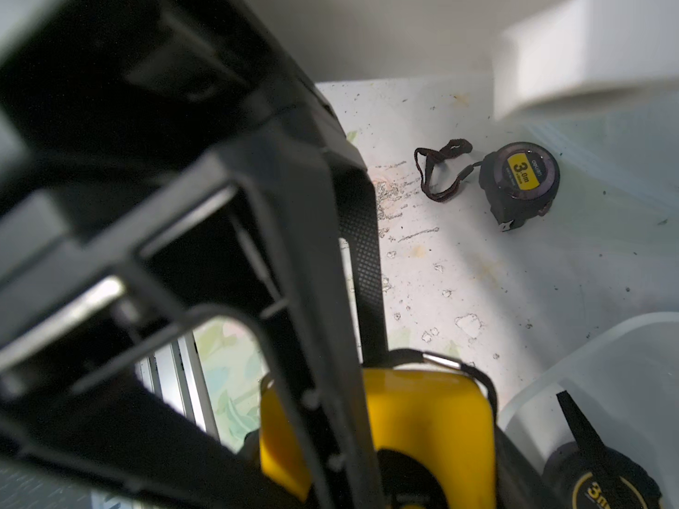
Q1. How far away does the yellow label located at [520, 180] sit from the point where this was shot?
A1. 0.246 m

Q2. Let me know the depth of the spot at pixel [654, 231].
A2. 0.233 m

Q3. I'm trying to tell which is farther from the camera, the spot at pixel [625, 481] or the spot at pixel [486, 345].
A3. the spot at pixel [486, 345]

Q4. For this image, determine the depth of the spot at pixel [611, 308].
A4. 0.227 m

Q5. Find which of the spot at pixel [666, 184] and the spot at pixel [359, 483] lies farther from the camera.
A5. the spot at pixel [666, 184]

